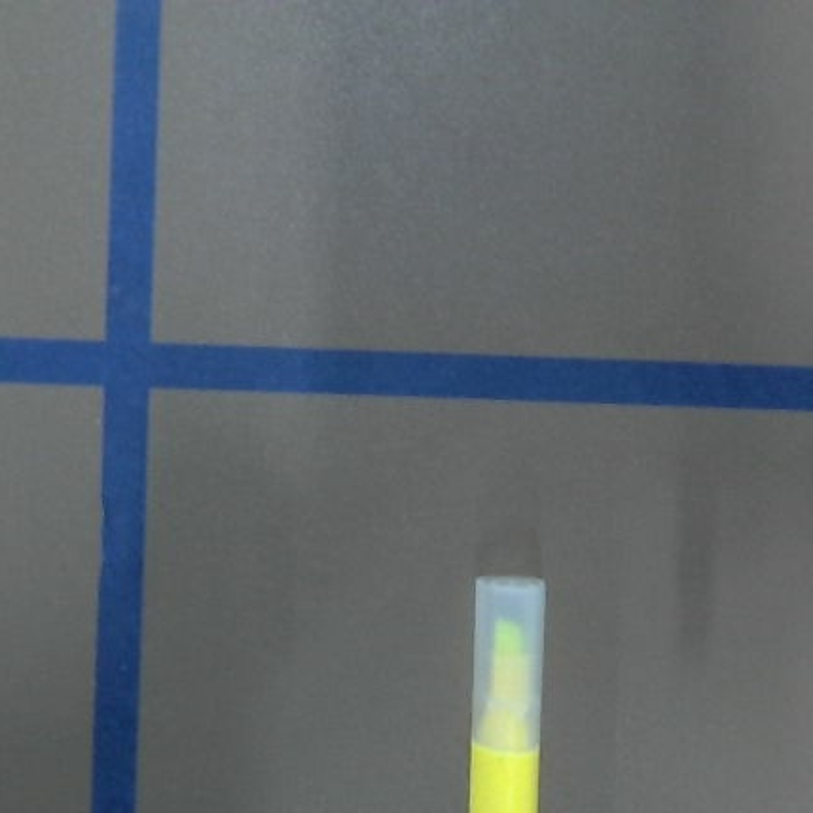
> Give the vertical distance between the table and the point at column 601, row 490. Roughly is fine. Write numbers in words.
Zero centimetres.
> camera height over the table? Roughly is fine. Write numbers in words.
Twenty centimetres.
